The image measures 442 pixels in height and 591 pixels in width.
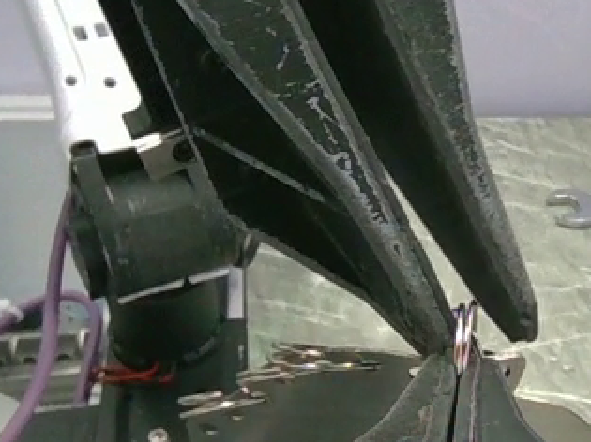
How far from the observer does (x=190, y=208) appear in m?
0.44

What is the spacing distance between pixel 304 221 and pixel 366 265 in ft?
0.08

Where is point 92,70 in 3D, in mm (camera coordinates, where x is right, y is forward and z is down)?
(-98, 454, -75)

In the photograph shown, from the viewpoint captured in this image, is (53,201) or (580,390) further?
(53,201)

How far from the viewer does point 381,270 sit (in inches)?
6.04

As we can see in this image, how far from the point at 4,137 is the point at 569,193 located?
45.8 centimetres

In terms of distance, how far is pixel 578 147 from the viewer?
72.5 centimetres

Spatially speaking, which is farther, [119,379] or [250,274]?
[250,274]

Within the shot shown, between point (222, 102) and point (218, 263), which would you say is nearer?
point (222, 102)

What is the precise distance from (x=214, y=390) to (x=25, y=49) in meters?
0.37

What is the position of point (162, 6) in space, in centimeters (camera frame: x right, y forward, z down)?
(-2.4, 16.7, -4.0)

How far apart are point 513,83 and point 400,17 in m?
0.65

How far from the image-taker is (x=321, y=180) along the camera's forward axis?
153 millimetres

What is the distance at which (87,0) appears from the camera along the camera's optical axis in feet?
1.52

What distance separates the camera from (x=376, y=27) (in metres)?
0.15

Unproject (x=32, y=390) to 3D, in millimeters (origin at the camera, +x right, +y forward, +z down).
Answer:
(-143, 500, 97)

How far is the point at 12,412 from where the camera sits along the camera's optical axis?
51.0 cm

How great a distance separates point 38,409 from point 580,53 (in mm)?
548

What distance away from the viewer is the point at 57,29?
1.504 ft

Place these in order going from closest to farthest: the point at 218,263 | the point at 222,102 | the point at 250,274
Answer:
the point at 222,102, the point at 218,263, the point at 250,274

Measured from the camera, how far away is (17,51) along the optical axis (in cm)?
74.1

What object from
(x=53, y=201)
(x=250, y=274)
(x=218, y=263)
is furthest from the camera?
(x=53, y=201)
